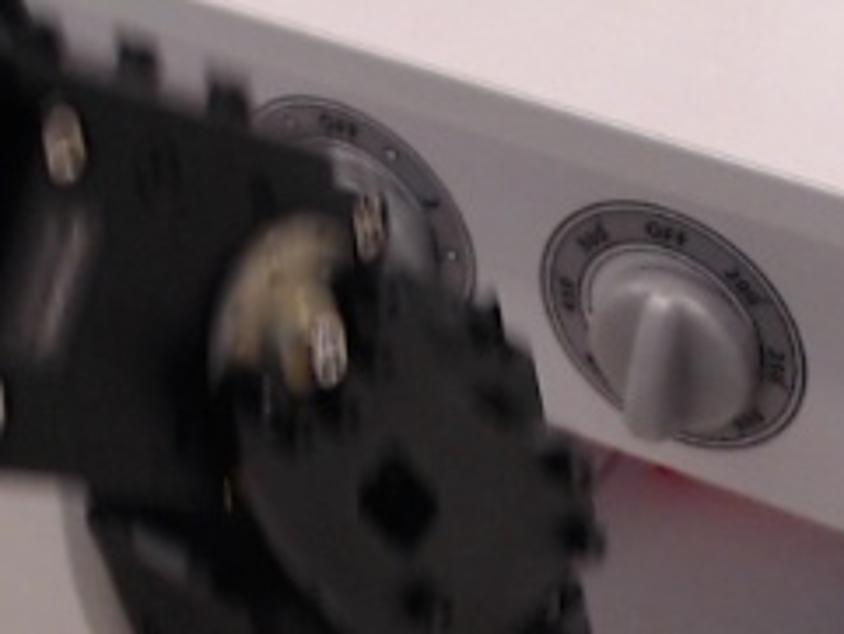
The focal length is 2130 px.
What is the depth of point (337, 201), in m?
0.20
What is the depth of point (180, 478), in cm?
19.7
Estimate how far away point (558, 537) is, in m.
0.24
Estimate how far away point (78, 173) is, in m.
0.17
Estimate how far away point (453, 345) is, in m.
0.24
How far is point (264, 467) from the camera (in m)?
0.19
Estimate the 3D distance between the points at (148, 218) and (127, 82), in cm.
1.2
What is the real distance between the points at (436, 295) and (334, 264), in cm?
4.5
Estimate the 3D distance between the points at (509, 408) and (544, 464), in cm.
0.9
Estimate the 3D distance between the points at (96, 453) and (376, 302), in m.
0.03
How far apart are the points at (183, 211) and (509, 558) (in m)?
0.06
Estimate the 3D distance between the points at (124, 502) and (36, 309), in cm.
5.2
